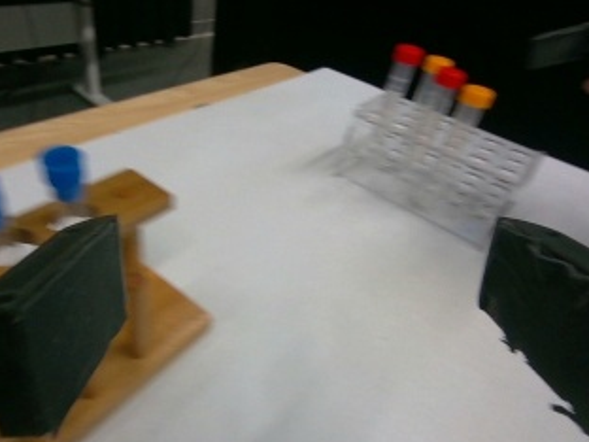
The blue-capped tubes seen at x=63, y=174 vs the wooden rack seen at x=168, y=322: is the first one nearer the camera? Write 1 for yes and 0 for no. 1
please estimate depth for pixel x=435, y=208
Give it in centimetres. Maybe 38 centimetres.
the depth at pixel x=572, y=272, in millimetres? The camera is 71 millimetres from pixel x=572, y=272.
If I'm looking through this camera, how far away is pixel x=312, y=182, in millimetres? The depth is 402 millimetres.
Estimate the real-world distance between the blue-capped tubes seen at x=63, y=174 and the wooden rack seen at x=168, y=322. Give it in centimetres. Around 11 centimetres, point to point.
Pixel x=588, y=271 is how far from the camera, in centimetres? Roughly 7 centimetres.
